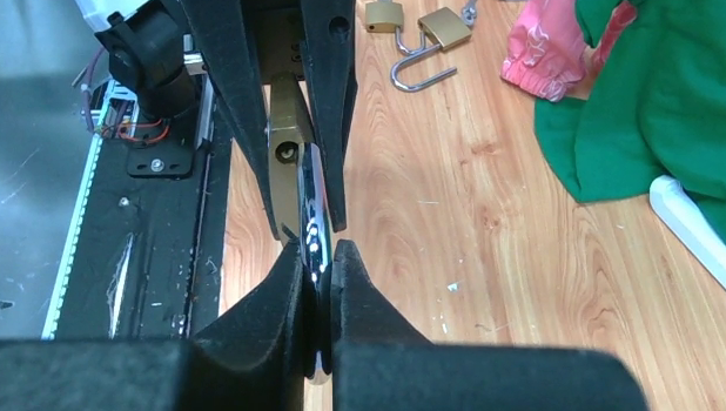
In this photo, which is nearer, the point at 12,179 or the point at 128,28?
the point at 128,28

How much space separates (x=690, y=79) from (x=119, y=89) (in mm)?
604

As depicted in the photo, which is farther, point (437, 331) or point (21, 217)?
point (21, 217)

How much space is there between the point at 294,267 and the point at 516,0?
0.678 metres

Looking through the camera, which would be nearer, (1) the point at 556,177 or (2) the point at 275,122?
(2) the point at 275,122

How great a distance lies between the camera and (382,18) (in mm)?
640

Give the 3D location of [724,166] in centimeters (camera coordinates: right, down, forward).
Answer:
(34.0, -3.7, 48.1)

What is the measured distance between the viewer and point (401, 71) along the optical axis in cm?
62.0

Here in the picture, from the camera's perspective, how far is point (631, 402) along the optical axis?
0.033 metres

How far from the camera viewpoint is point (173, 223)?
0.514m

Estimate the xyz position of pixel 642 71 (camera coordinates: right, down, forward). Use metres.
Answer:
(0.268, -0.130, 0.487)

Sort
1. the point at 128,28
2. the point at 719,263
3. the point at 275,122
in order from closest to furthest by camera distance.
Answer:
1. the point at 275,122
2. the point at 128,28
3. the point at 719,263

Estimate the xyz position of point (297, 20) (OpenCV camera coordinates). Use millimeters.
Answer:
(-26, -74, 198)

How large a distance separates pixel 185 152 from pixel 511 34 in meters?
0.392

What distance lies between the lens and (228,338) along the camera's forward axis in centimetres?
7.8

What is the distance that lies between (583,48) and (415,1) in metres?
0.246

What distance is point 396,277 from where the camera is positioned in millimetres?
498

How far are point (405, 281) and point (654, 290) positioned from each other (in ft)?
0.797

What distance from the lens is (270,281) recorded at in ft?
0.355

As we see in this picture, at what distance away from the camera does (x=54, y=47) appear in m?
0.617

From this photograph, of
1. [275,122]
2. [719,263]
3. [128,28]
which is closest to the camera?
[275,122]

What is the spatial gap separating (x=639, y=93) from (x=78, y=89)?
24.53 inches

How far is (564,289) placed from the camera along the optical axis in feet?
1.636
